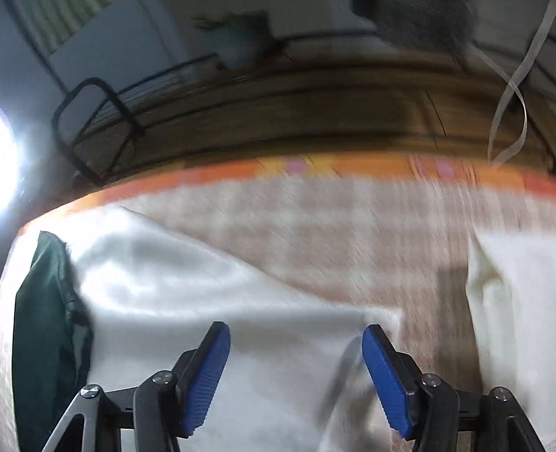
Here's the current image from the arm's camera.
Of the surface at (x=109, y=164) and the surface at (x=443, y=185), the one farther from the camera is the surface at (x=109, y=164).
The surface at (x=132, y=366) appears at a camera distance of 14.1 cm.
Taking depth into account, the surface at (x=469, y=370) and the surface at (x=339, y=288) are 8.6 cm apart.
